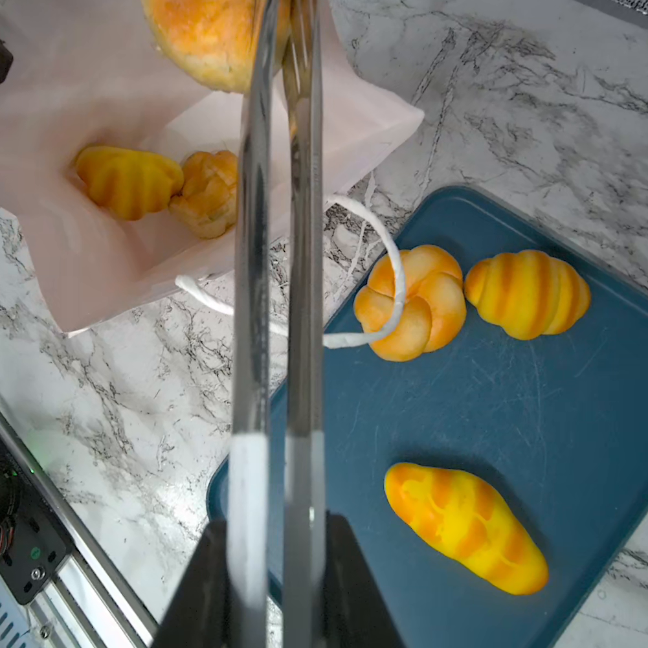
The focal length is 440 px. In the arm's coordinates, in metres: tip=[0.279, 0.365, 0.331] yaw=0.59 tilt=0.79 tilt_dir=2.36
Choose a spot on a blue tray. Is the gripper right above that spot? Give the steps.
Blue tray: pixel (574, 416)
Going straight down, the gripper lands at: (274, 549)
Offset right in the picture ~ 0.191 m
Offset up in the picture ~ 0.046 m
Picture right, in the arm's axes = (cos(yaw), sin(yaw)) = (cos(0.59), sin(0.59)) = (0.831, 0.556)
Picture up, in the arm's axes = (-sin(yaw), cos(yaw)) = (-0.556, 0.831)
Move = offset right * picture right + offset up * picture up = 0.191 * (0.831, 0.556) + 0.046 * (-0.556, 0.831) = (0.133, 0.144) m
New position = tip + move = (0.279, 0.365) + (0.133, 0.144) = (0.412, 0.509) m
Length of the move = sqrt(0.133**2 + 0.144**2) = 0.196 m
Lined up (within 0.02 m)? 0.196 >= 0.02, so no
